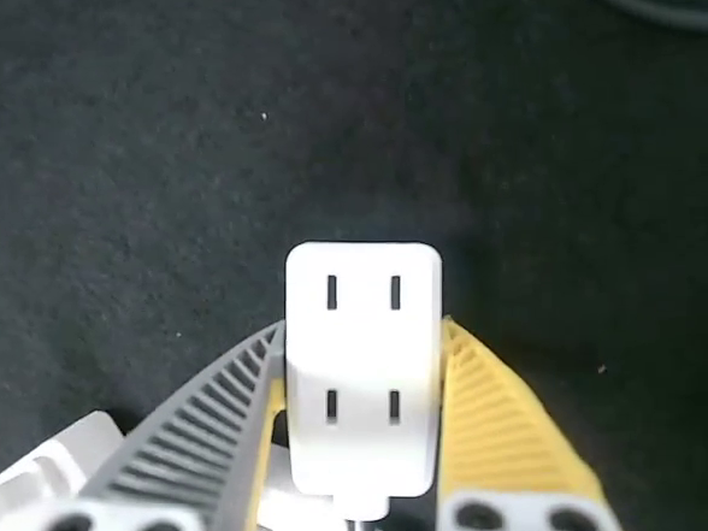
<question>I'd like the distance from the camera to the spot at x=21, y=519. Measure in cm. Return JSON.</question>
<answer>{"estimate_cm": 7}</answer>
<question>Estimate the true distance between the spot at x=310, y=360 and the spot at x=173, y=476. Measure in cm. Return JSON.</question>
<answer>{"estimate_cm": 4}</answer>
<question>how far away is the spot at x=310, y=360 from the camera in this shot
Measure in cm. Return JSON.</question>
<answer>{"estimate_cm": 11}</answer>
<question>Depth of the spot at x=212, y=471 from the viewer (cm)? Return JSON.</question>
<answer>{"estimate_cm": 8}</answer>
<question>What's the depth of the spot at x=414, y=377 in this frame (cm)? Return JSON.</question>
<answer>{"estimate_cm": 11}</answer>
